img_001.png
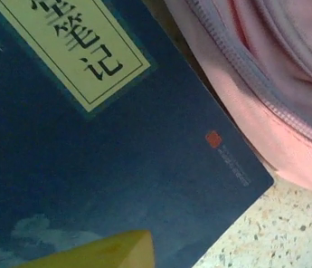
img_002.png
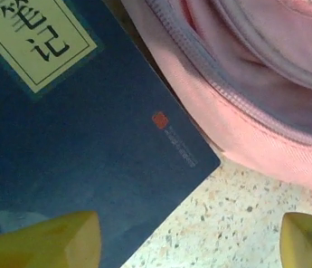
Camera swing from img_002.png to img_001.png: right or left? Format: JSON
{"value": "left"}
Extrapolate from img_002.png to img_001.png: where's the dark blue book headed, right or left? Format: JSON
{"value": "right"}
